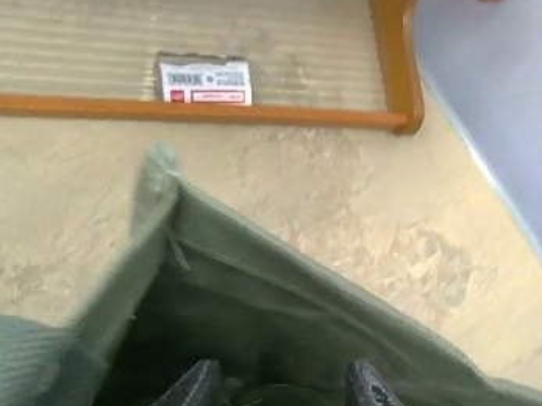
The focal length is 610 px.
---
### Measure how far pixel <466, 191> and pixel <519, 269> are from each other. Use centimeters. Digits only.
8.8

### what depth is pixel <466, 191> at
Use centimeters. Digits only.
55.5

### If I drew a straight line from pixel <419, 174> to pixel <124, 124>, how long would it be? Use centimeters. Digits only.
25.5

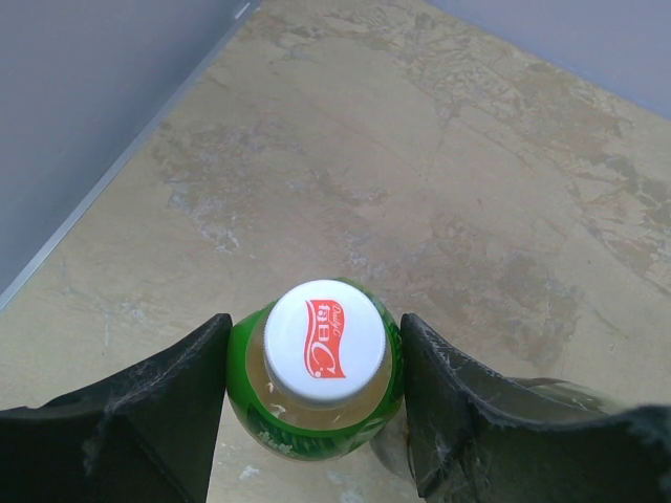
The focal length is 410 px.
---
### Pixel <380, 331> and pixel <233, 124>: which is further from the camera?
pixel <233, 124>

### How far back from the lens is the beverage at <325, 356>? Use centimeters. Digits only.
10.7

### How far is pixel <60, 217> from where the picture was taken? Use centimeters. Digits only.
32.9

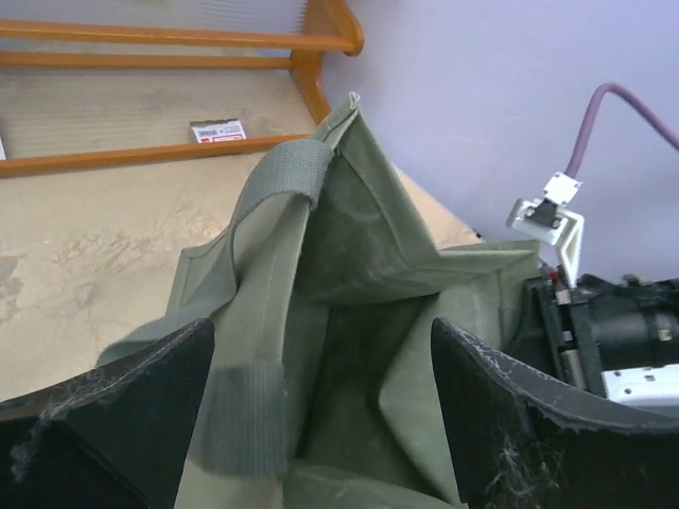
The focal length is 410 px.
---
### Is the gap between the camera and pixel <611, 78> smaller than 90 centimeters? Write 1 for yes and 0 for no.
1

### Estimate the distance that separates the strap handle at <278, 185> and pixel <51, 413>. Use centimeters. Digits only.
13.4

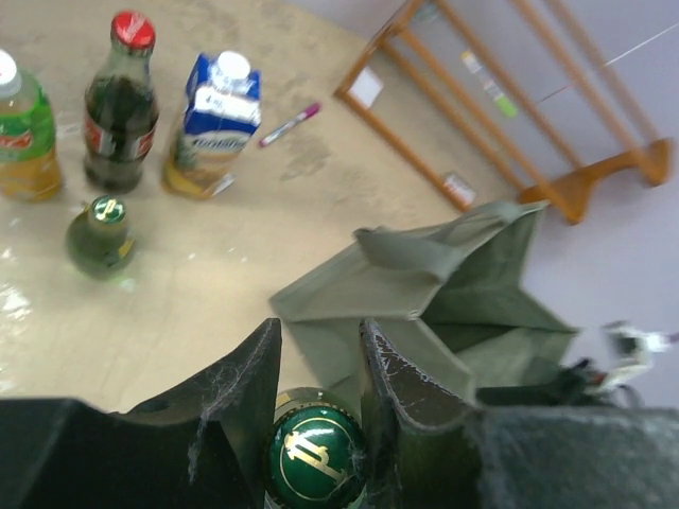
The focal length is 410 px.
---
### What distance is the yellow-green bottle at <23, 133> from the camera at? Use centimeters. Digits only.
32.9

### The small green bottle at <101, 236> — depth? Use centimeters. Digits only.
35.2

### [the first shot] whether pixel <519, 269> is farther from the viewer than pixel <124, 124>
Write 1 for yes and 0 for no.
1

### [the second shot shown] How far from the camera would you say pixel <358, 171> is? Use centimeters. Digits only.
35.6

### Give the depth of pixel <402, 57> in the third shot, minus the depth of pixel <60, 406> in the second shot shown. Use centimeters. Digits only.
55.6

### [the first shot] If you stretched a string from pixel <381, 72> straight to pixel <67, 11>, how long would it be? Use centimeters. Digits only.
26.7

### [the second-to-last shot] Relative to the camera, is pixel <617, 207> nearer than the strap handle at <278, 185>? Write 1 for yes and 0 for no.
0

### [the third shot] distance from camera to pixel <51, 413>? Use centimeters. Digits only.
6.8

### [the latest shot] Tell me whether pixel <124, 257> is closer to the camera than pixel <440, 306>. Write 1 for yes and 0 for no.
1

